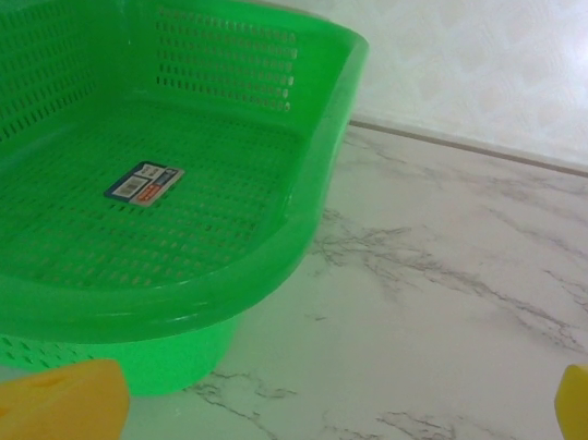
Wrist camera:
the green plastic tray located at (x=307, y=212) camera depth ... 16 cm.
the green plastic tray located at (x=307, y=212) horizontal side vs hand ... Left.
